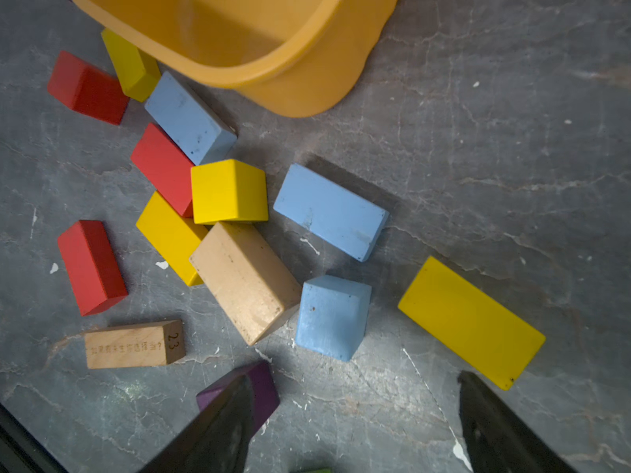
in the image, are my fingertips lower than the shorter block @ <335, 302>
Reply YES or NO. YES.
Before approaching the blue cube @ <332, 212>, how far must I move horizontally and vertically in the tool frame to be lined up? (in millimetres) 13mm left, 34mm up.
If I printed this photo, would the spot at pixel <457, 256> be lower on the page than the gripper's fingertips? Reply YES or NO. NO.
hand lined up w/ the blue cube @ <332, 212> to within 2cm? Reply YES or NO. NO.
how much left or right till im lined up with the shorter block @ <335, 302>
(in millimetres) 10mm left.
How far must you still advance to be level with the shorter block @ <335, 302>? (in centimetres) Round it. 4cm.
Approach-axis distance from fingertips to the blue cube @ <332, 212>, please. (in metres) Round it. 0.07m.
